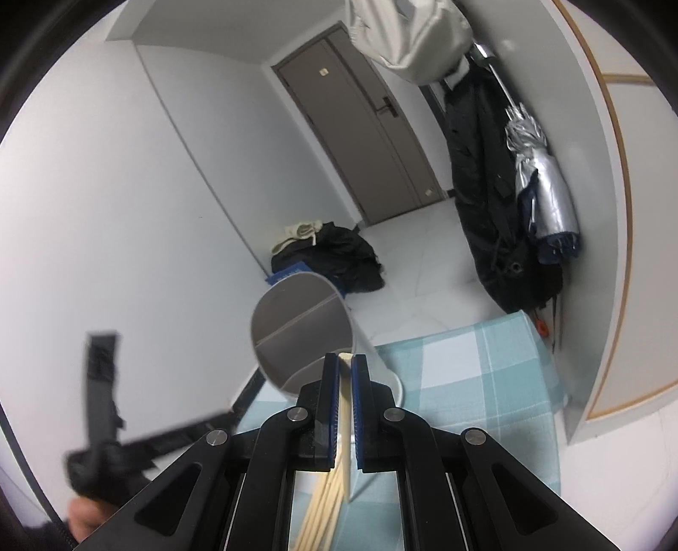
Measured from the camera, the farther of the spot at (x=430, y=217) and the spot at (x=344, y=162) is the spot at (x=344, y=162).
distance from the spot at (x=296, y=105) to the spot at (x=131, y=268) is roughly 7 feet
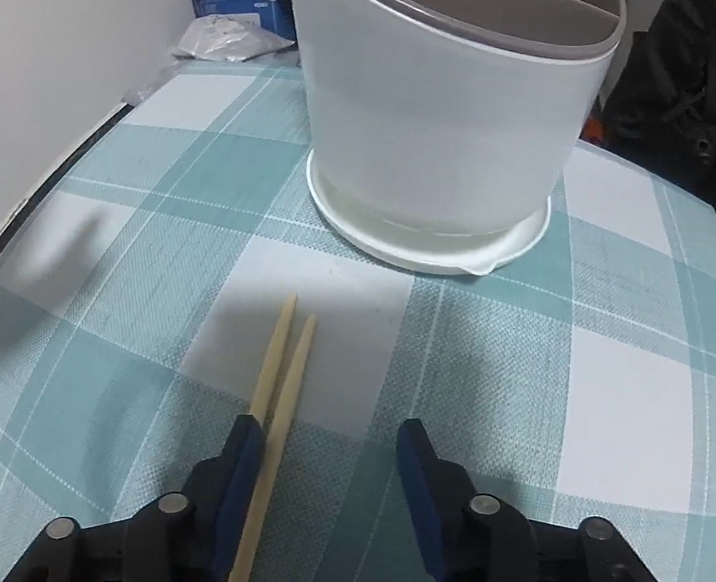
Measured from the camera, the farther of the spot at (x=570, y=205) and the spot at (x=569, y=541) is the spot at (x=570, y=205).
distance from the spot at (x=82, y=195) to the spot at (x=579, y=521) is roughly 1 foot
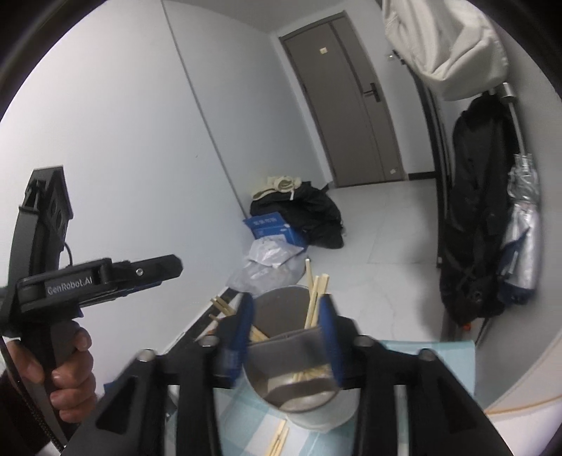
Measured from the camera, the farther of the spot at (x=311, y=105) and the spot at (x=198, y=202) is the spot at (x=311, y=105).
distance from the spot at (x=352, y=114) to the spot at (x=389, y=219) is roughly 4 feet
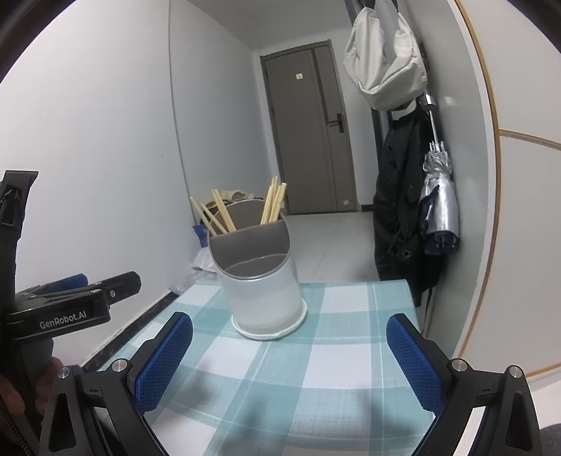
Measured from the camera, the farther of the spot at (x=241, y=118) and the spot at (x=337, y=205) is the spot at (x=337, y=205).
distance from the spot at (x=378, y=150) to the spot at (x=166, y=97) is roughly 4 feet
